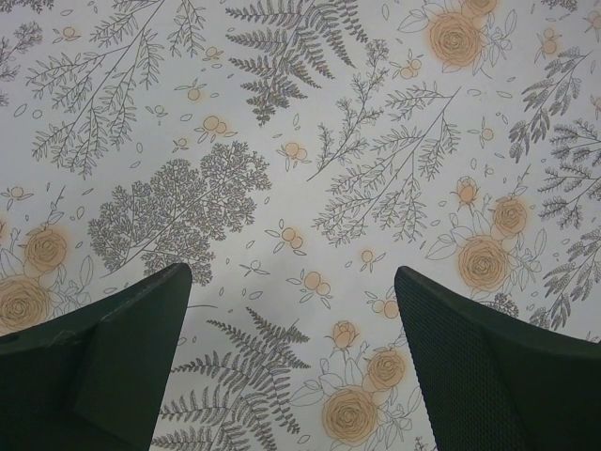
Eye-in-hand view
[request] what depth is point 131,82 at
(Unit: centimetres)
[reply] About 25.7 centimetres from the camera.
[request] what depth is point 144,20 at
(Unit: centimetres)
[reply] Its depth is about 26.0 centimetres.
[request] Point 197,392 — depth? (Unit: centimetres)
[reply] Roughly 25.0 centimetres.
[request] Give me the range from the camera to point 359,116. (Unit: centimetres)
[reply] Depth: 26.9 centimetres.
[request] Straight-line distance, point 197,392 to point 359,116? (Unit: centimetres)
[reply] Around 22.6 centimetres, point to point.
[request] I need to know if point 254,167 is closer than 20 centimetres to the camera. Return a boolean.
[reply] false
